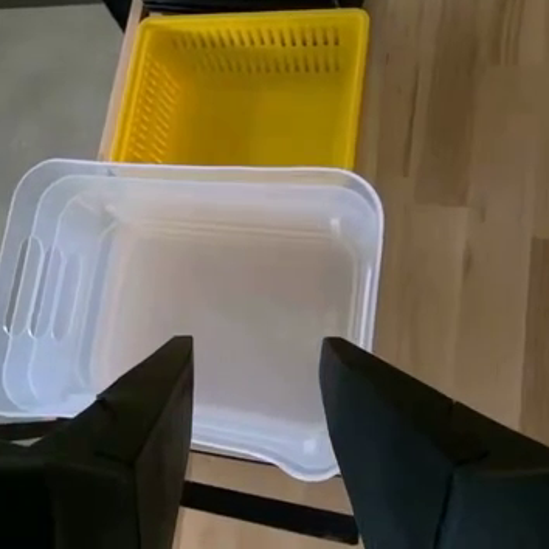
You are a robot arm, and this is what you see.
Give the straight-line distance between the yellow basket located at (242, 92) and the tool tip. Use centimeters. Round it. 33
